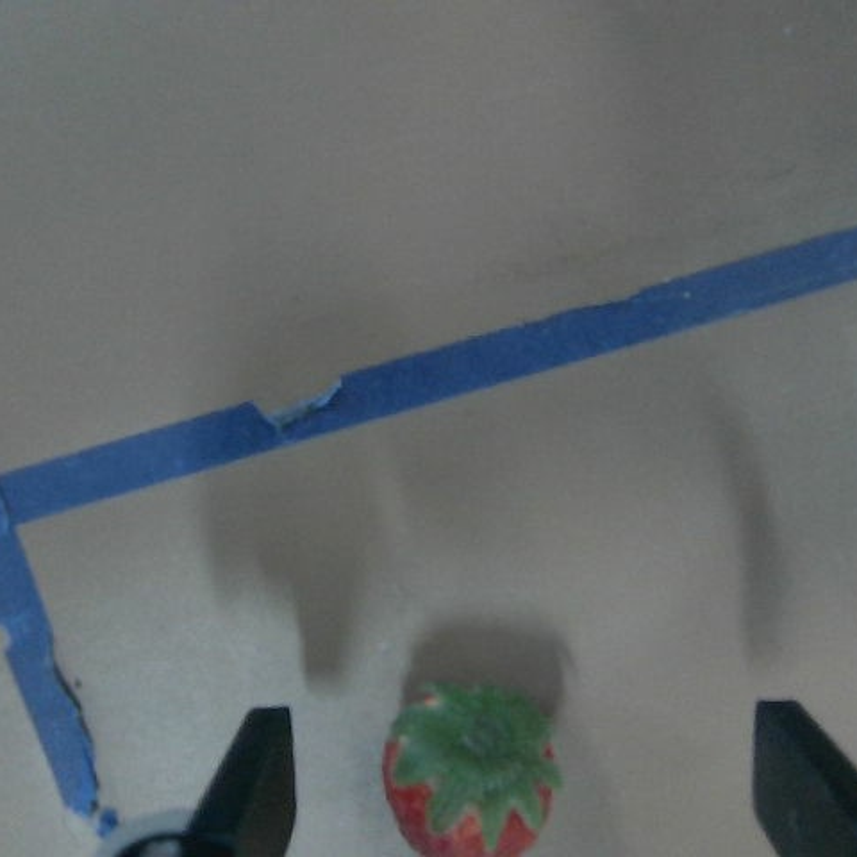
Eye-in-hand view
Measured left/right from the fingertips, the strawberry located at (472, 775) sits 9 millimeters to the left.
